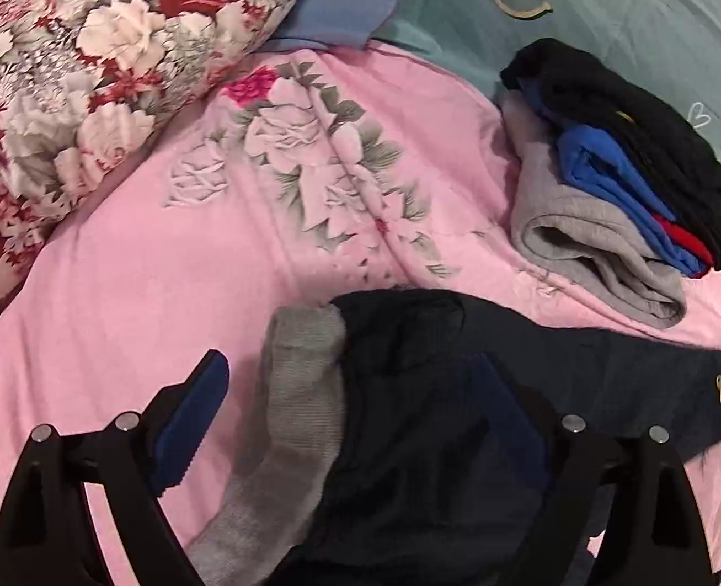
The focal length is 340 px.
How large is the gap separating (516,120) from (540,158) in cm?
9.4

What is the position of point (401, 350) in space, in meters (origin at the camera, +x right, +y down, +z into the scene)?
(0.021, 0.029, 0.172)

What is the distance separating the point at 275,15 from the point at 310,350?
0.330 meters

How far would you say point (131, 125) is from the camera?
0.619ft

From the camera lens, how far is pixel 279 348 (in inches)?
6.30

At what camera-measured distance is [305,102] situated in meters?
0.277

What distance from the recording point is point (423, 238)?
24.2 centimetres

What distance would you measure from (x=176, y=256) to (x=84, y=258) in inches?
2.91

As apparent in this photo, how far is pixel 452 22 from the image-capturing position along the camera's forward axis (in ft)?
1.084

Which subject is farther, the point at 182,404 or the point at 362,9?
the point at 362,9

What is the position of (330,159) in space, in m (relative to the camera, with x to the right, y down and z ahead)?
(-0.023, -0.106, 0.256)

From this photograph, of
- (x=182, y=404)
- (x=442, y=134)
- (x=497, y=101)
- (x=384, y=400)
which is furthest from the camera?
(x=497, y=101)

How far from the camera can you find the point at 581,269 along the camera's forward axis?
247 mm

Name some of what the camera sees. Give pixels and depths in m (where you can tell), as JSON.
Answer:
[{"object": "dark navy pants", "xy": [459, 395]}, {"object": "grey ribbed cuff", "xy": [299, 395], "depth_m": 0.150}, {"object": "pink floral bedsheet", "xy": [127, 307], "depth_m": 0.176}, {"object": "rolled floral quilt", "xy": [45, 74]}]

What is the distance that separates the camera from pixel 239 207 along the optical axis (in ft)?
0.735

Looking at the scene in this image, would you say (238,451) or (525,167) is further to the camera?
(525,167)

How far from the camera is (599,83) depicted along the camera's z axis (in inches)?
6.19

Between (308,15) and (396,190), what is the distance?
0.258 metres
